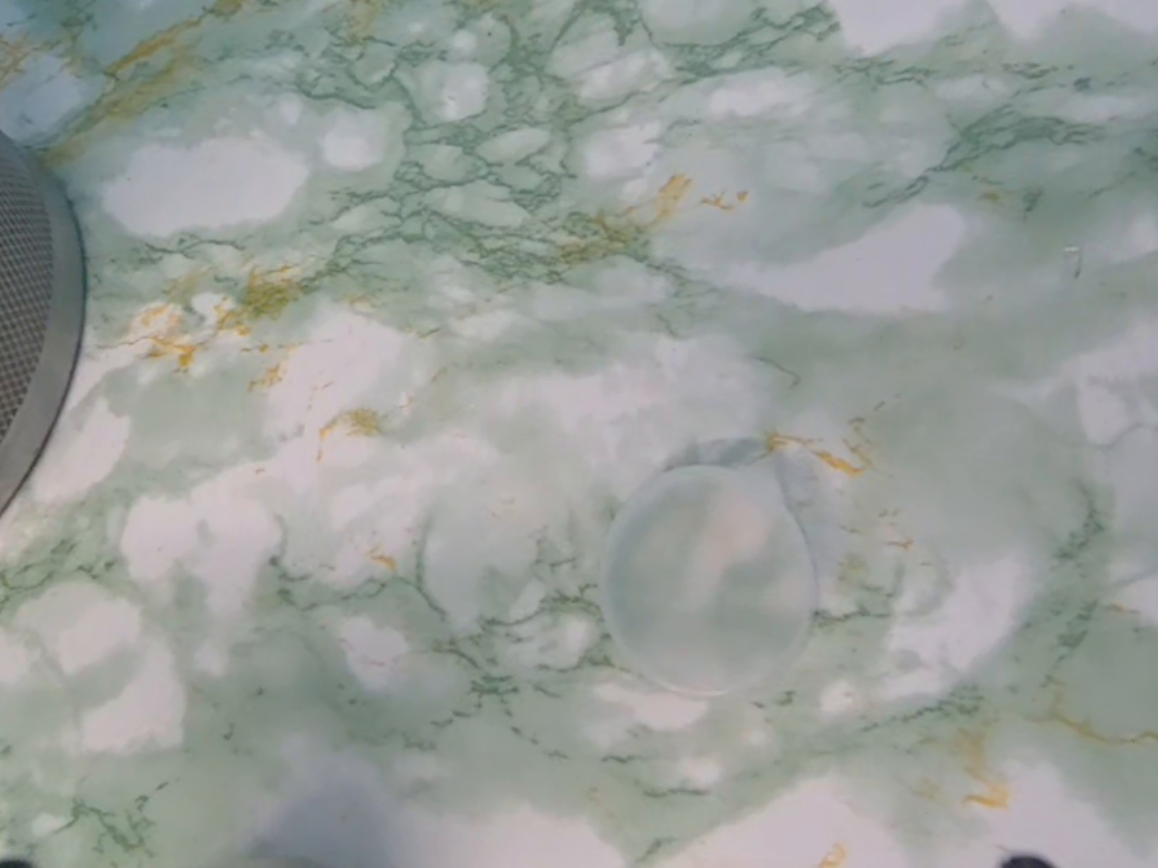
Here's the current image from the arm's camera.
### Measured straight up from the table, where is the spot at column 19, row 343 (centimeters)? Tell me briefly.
Its height is 2.6 centimeters.

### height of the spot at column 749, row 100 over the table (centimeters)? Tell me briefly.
Its height is 0.0 centimeters.

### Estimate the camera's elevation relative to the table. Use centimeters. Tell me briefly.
It's 28.6 centimeters up.

